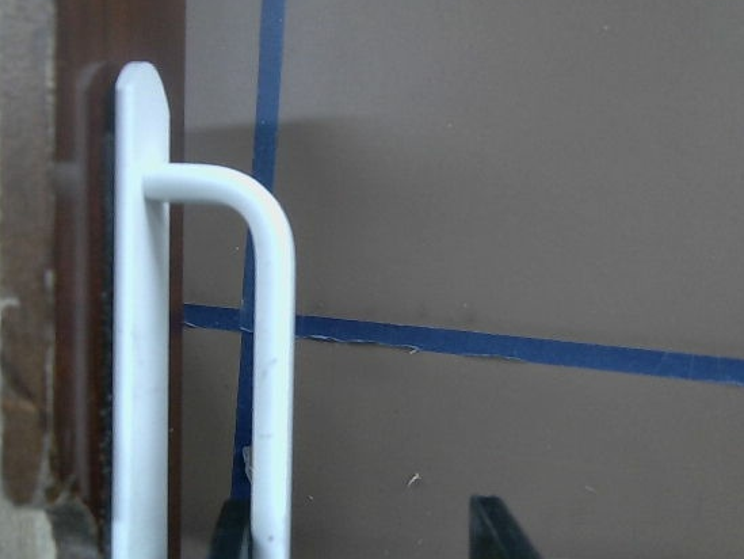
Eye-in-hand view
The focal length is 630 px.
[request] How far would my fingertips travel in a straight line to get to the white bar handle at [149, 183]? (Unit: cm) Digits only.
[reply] 10
